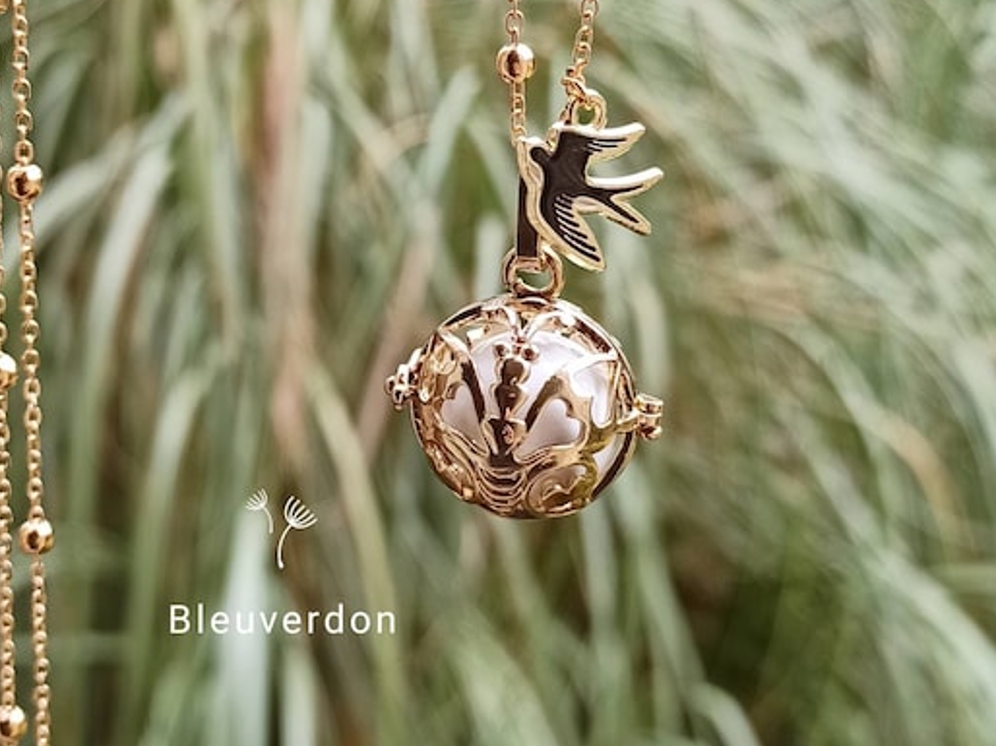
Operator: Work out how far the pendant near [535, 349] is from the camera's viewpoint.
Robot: 18.9 cm.
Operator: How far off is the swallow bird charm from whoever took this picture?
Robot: 19.0 cm.
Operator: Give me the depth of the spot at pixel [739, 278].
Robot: 28.2 cm.
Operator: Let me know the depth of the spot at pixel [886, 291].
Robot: 27.4 cm.
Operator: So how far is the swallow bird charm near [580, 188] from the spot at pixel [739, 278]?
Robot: 9.7 cm.
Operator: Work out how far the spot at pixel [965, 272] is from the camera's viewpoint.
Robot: 28.2 cm.
